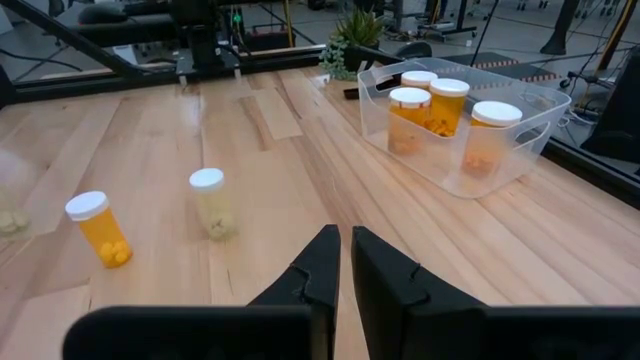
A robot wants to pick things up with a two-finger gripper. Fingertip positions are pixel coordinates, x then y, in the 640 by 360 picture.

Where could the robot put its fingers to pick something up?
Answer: [[177, 214], [247, 195]]

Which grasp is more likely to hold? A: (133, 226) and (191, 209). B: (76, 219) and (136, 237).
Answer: B

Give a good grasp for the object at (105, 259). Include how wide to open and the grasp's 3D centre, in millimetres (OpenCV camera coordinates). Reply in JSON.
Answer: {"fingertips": [[67, 247], [132, 217]], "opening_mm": 48, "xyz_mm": [-173, 40, 258]}

